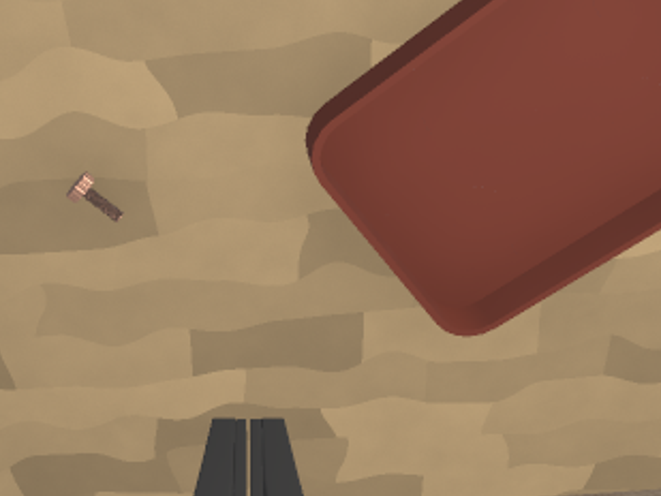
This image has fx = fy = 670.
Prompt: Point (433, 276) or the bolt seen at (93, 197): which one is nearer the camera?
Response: the bolt seen at (93, 197)

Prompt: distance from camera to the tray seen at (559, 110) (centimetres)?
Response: 30.9 cm

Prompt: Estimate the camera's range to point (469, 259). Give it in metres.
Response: 0.341 m

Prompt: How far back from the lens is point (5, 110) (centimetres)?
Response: 27.0 cm

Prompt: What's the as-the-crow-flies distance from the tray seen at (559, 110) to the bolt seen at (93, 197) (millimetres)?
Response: 210 mm

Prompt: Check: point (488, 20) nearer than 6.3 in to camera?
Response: no

